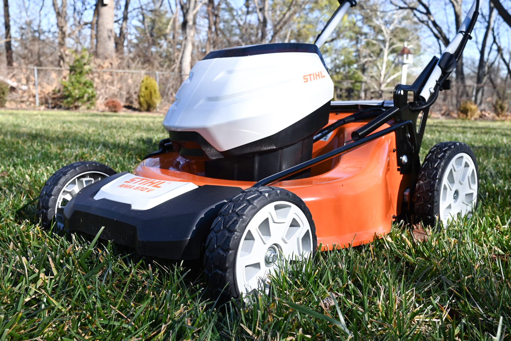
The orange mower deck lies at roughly 150 cm from the camera.
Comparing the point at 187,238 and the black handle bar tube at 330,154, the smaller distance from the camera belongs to the point at 187,238.
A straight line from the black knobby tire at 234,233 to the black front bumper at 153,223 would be 17 cm long.
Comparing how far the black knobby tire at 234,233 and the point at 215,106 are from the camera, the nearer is the black knobby tire at 234,233.
